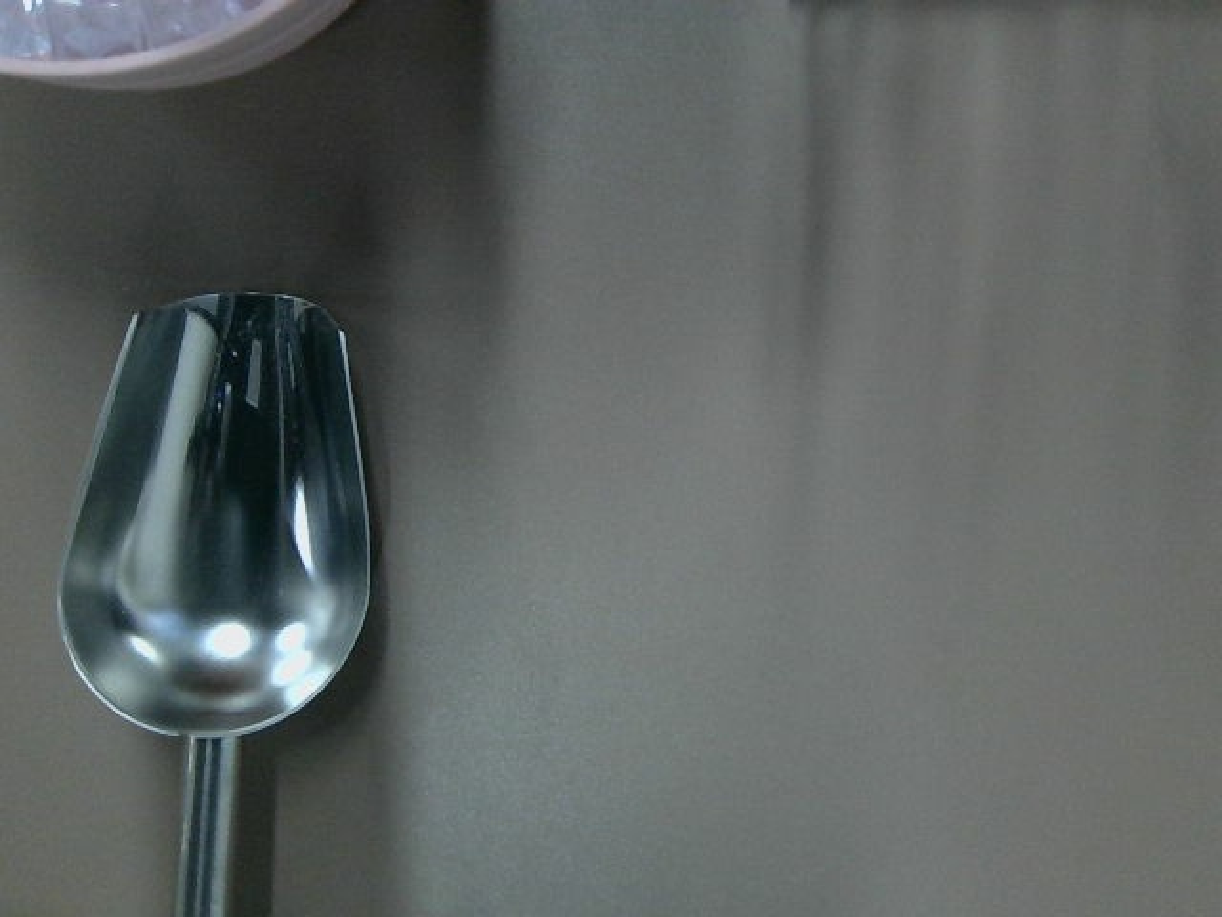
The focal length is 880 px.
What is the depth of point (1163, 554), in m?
0.350
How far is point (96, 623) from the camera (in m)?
0.279
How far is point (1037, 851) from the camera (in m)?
0.356
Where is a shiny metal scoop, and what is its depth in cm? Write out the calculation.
Position in the image: (214, 518)
Endpoints: (63, 565), (356, 634)
Size in the image = sqrt((356 - 63)**2 + (634 - 565)**2) = 301 px
Real size ~ 9.3 cm
Depth = focal length * real size / size in the image = 880 * 9.3 / 301 = 27.2 cm
